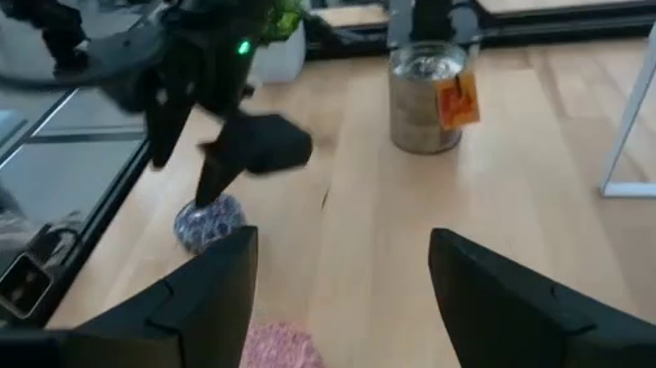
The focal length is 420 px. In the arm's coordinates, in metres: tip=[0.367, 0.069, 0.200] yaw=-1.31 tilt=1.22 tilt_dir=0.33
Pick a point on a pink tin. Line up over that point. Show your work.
Pink tin: pixel (272, 366)
Where the gripper would land: below the image
Offset right in the image ≈ -0.065 m
Offset up in the image ≈ 0.051 m
Image right, in the arm's axes = (cos(yaw), sin(yaw)) = (cos(-1.31), sin(-1.31)) = (0.258, -0.966)
Image up, in the arm's axes = (-sin(yaw), cos(yaw)) = (0.966, 0.258)
Move = offset right × image right + offset up × image up = -0.065 × (0.258, -0.966) + 0.051 × (0.966, 0.258) = (0.032, 0.076) m
Target = tip + move = (0.367, 0.069) + (0.032, 0.076) = (0.399, 0.145) m
Length of the move = √(0.032² + 0.076²) = 0.082 m
Lined up already (within 0.02 m)? 0.082 ≥ 0.02, so no
